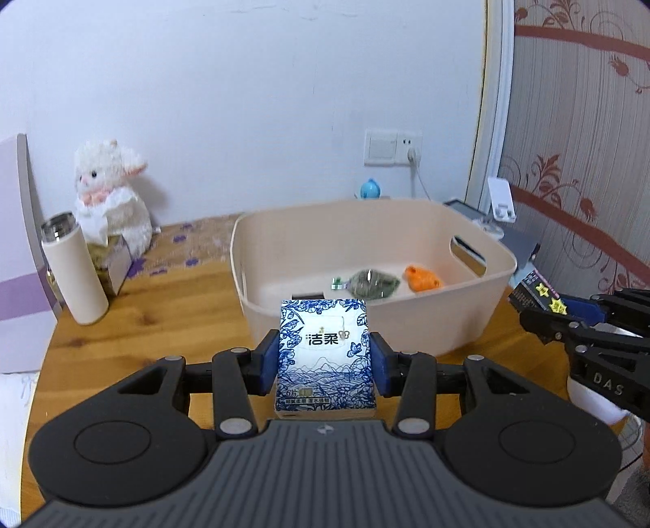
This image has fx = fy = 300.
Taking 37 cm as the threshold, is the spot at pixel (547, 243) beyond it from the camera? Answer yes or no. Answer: Yes
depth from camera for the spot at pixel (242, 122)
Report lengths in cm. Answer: 56.1 cm
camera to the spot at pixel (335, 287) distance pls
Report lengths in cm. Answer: 42.8 cm
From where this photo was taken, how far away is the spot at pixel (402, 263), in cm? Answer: 47.0 cm
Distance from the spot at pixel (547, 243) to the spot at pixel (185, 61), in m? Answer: 1.008 m
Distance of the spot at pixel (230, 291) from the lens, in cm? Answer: 42.5 cm
